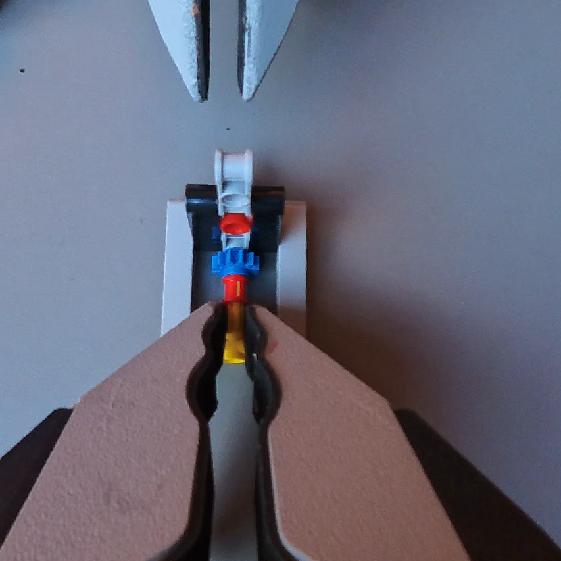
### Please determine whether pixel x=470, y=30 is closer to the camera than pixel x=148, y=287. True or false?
false

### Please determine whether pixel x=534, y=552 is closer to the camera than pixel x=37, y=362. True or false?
true

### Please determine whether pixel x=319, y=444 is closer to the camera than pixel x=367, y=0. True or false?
true

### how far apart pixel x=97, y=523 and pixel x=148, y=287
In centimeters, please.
9.6

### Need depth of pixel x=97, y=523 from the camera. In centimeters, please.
6.8

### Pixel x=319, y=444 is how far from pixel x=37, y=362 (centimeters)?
9.8

